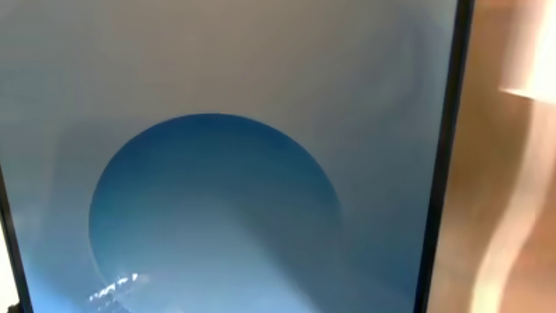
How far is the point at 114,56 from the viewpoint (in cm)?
7.1

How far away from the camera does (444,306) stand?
0.41m

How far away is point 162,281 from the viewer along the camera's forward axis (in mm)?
82

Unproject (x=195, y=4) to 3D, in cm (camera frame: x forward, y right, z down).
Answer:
(7.0, -1.3, -2.3)

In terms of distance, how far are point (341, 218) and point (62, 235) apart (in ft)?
0.16

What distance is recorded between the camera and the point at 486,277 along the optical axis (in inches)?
16.68

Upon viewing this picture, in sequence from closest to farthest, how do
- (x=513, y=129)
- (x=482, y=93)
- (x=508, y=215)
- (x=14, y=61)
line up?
1. (x=14, y=61)
2. (x=482, y=93)
3. (x=513, y=129)
4. (x=508, y=215)

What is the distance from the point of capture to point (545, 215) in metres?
0.44

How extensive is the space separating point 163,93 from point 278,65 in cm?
1.9

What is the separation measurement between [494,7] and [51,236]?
0.32 metres

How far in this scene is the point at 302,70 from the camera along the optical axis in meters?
0.07

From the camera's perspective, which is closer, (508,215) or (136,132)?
(136,132)

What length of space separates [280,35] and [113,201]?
0.129ft

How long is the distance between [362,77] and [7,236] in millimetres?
68

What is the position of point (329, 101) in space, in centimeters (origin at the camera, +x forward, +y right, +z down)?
(7.6, 0.8, -0.9)

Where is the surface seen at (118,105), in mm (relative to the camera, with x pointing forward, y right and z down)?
(73, -26, -8)

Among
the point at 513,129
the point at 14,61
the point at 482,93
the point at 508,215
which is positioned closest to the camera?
the point at 14,61

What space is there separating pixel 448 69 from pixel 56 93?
0.06 m

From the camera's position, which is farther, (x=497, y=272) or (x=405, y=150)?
(x=497, y=272)

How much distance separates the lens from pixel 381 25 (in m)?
0.07

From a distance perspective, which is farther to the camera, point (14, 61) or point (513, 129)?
point (513, 129)

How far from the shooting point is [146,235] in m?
0.08

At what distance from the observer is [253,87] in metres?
0.07
